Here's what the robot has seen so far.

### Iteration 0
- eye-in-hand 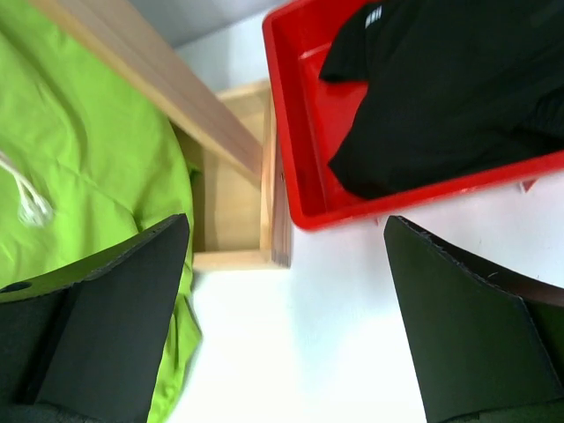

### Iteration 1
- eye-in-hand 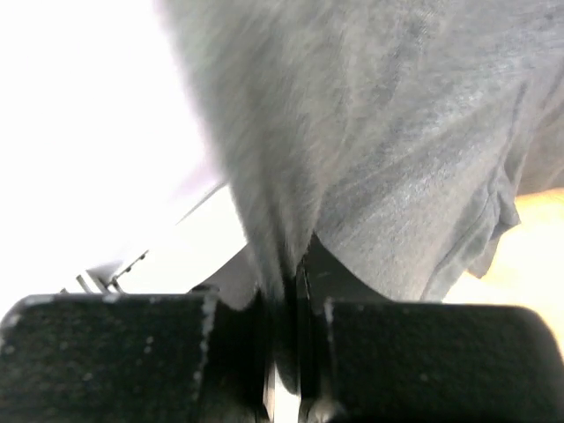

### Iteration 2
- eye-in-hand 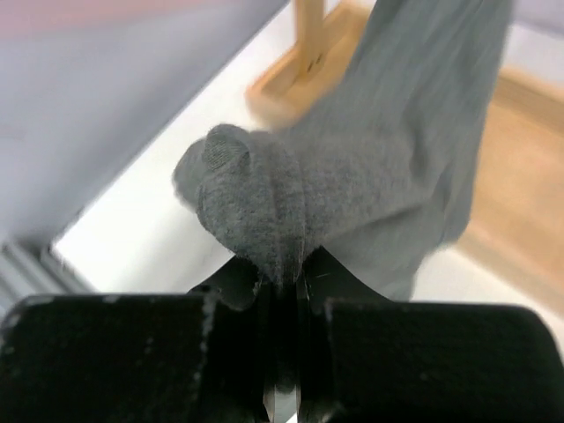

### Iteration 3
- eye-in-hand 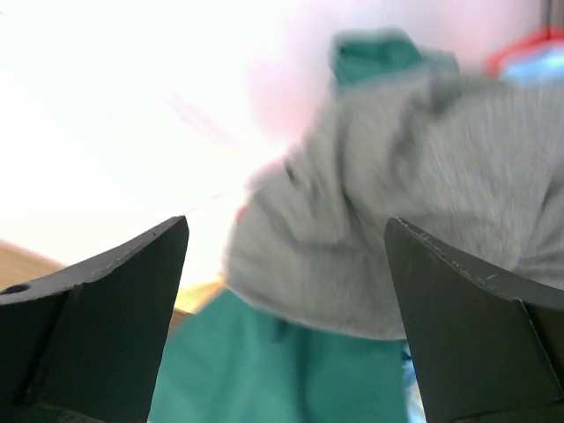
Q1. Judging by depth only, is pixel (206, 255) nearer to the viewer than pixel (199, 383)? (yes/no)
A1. No.

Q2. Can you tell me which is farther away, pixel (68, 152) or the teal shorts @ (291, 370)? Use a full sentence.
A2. Seen from the camera, of pixel (68, 152) and the teal shorts @ (291, 370) the further one is pixel (68, 152).

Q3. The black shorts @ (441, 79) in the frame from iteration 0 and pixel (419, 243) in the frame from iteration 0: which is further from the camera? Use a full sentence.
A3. When the black shorts @ (441, 79) in the frame from iteration 0 and pixel (419, 243) in the frame from iteration 0 are compared by camera distance, the farther is the black shorts @ (441, 79) in the frame from iteration 0.

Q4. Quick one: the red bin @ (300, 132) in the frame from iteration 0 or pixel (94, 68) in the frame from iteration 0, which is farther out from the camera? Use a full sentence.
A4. Measured from the camera, the farther of pixel (94, 68) in the frame from iteration 0 and the red bin @ (300, 132) in the frame from iteration 0 is the red bin @ (300, 132) in the frame from iteration 0.

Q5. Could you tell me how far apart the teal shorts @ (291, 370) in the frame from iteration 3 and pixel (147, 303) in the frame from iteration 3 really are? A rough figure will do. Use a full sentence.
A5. The actual distance between the teal shorts @ (291, 370) in the frame from iteration 3 and pixel (147, 303) in the frame from iteration 3 is close to 7 inches.

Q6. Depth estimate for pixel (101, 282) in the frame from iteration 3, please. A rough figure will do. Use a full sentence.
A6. The distance between the lens and pixel (101, 282) in the frame from iteration 3 is 3 inches.

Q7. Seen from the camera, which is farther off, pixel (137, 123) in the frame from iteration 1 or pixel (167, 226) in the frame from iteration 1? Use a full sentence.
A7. Depth comparison of pixel (137, 123) in the frame from iteration 1 and pixel (167, 226) in the frame from iteration 1: the farther is pixel (167, 226) in the frame from iteration 1.

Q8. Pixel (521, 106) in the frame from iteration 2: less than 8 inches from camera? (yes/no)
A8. No.

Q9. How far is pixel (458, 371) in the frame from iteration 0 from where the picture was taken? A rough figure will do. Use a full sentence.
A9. The camera sees pixel (458, 371) in the frame from iteration 0 at a depth of 4 inches.

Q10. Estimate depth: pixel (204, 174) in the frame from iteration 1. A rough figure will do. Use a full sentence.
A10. Pixel (204, 174) in the frame from iteration 1 sits 24 inches from the camera.

